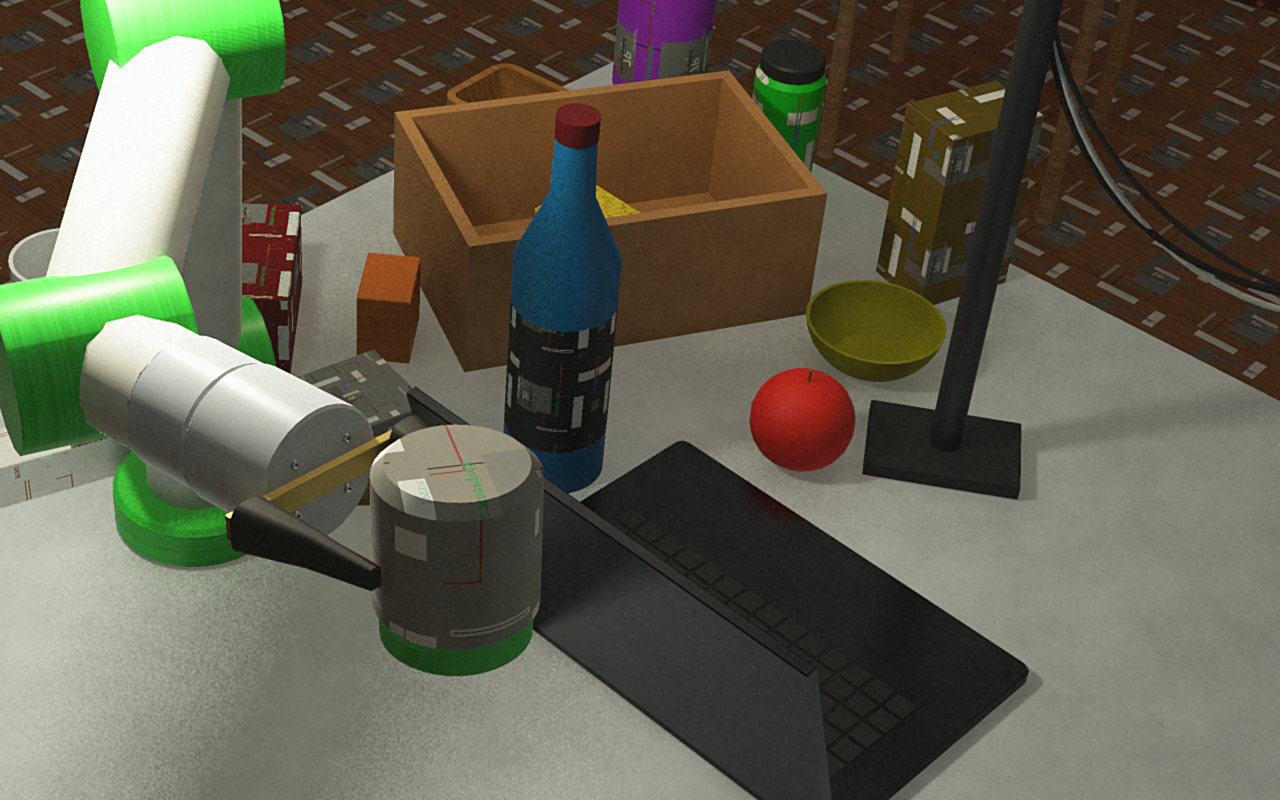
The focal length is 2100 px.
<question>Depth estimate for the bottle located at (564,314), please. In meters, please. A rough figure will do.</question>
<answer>1.4 metres</answer>
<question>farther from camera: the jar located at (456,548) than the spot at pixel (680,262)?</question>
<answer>No</answer>
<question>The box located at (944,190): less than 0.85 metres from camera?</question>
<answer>No</answer>
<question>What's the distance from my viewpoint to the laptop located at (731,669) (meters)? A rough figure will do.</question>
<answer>1.2 metres</answer>
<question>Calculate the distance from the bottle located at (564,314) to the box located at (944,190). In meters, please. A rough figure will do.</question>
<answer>0.4 metres</answer>
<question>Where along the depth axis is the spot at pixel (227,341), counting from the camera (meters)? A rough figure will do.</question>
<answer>1.4 metres</answer>
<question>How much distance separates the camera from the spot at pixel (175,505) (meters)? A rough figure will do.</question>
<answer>1.4 metres</answer>
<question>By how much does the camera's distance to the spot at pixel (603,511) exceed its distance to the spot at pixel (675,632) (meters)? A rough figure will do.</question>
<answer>0.3 metres</answer>
